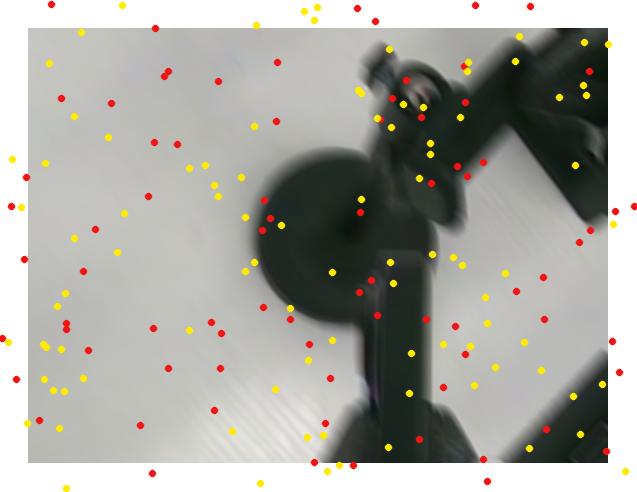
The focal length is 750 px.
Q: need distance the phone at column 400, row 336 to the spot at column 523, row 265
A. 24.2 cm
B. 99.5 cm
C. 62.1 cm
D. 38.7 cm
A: D
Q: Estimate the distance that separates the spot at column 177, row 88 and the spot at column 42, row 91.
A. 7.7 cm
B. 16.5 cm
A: A
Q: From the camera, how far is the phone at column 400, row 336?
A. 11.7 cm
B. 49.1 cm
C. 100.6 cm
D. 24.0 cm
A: A
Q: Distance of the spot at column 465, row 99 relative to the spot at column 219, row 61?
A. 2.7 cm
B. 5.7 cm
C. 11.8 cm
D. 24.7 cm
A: D
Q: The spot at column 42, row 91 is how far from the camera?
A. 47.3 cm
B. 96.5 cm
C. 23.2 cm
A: A
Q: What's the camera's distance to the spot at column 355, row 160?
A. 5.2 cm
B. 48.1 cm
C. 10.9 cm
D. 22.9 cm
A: B
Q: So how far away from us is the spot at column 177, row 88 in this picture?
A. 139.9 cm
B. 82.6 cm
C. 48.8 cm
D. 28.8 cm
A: C
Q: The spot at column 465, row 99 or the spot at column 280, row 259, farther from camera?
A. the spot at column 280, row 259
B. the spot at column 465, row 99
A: A
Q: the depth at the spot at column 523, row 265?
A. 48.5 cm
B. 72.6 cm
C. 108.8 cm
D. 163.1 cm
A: A
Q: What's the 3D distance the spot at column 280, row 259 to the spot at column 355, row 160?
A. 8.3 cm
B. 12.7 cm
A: A
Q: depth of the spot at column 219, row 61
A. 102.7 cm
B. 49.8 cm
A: B
